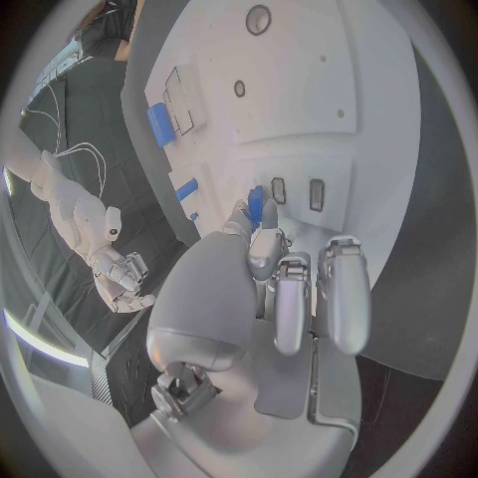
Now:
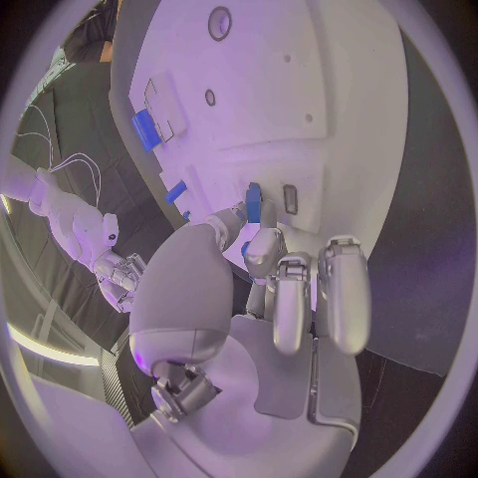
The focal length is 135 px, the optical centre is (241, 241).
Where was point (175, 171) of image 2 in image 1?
[187, 170]
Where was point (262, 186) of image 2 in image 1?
[286, 182]
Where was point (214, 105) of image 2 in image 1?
[243, 96]
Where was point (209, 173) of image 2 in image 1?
[226, 171]
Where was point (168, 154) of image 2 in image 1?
[181, 152]
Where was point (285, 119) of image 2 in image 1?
[317, 114]
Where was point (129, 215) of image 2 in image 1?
[131, 218]
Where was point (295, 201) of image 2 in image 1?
[321, 197]
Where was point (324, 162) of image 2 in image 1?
[350, 159]
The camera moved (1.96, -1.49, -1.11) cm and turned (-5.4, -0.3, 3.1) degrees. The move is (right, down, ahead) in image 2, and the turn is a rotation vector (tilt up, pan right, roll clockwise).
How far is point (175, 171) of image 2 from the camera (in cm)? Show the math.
Same point in image 1: (187, 170)
Lens distortion: too large to triangulate
Depth by eye ≈ 20.9 cm
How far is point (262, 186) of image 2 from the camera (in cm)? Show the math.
Same point in image 1: (286, 182)
Lens distortion: too large to triangulate
Depth by eye ≈ 11.9 cm
